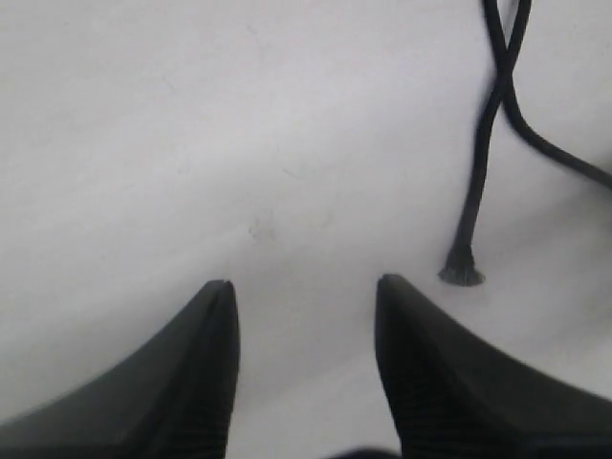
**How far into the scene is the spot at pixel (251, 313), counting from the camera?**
Close to 0.258 m.

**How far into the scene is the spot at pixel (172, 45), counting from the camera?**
Close to 0.245 m.

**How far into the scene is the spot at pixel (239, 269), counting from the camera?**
Close to 0.256 m.

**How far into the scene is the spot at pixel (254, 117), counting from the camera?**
Close to 0.252 m.

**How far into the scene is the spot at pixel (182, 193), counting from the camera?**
Close to 0.250 m.

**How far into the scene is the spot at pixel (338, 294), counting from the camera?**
Close to 0.263 m.

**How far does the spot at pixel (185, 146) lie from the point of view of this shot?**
It's about 0.249 m away.

